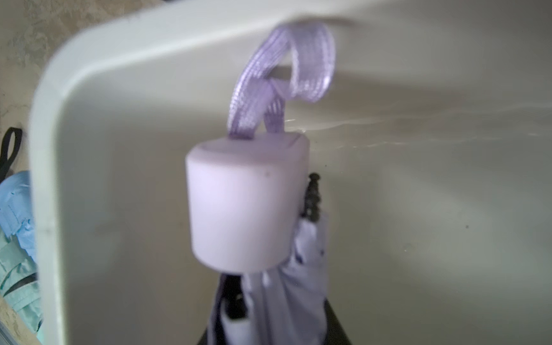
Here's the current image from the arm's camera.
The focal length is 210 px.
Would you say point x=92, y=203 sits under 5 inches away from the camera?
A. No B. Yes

B. Yes

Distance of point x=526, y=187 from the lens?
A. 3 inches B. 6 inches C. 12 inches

B. 6 inches

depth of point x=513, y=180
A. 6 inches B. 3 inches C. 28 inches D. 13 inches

A. 6 inches

